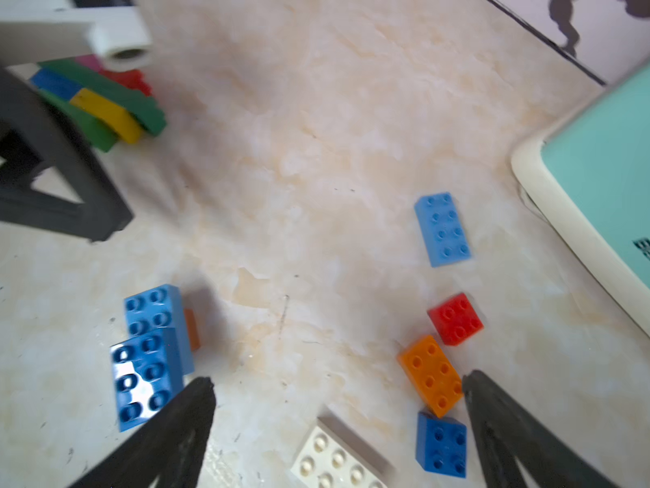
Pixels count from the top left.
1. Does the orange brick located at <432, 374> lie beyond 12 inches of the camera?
No.
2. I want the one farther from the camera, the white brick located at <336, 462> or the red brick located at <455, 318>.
The red brick.
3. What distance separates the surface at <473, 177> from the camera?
11.9 inches.
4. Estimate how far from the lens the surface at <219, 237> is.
10.6 inches.
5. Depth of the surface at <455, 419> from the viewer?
8.9 inches.
